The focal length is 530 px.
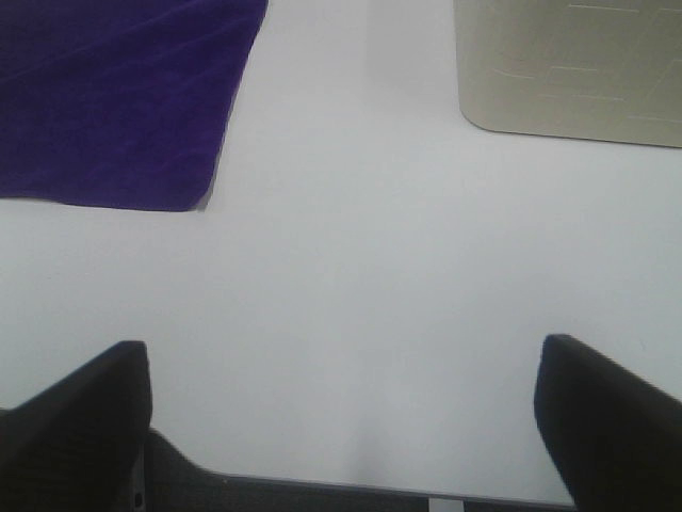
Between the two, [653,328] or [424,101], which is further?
[424,101]

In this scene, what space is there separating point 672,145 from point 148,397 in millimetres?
493

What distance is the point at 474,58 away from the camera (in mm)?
436

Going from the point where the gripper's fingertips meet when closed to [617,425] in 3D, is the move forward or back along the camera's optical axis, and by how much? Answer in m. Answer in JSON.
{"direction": "back", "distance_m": 0.030}

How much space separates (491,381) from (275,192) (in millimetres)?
216

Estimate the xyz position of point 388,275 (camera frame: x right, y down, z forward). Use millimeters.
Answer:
(35, 28, 394)

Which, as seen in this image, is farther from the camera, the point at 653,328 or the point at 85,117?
the point at 85,117

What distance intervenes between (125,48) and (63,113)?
8.2cm

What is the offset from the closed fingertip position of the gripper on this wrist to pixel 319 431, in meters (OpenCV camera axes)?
(-0.014, 0.089, 0.212)

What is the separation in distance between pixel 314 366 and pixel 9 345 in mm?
203

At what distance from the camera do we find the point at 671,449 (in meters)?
0.08

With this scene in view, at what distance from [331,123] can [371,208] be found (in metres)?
0.10

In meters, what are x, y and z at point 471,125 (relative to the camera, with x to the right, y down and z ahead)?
(0.117, -0.101, 0.479)

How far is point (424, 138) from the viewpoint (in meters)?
0.47

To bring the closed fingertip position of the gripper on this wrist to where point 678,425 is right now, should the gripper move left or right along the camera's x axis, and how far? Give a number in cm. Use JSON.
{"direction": "right", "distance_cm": 5.1}

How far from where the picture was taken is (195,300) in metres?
0.38

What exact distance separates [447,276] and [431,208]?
0.205 ft

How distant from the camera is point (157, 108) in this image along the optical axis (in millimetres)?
474

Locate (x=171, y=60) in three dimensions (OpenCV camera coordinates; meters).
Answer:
(-0.156, -0.163, 0.493)

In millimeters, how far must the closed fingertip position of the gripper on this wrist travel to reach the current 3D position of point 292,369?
242

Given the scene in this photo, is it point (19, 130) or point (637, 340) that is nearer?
point (637, 340)

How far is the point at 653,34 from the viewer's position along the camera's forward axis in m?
0.37

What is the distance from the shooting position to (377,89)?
501 mm

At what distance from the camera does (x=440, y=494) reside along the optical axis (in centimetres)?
31.6

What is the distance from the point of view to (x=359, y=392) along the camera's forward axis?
1.138ft
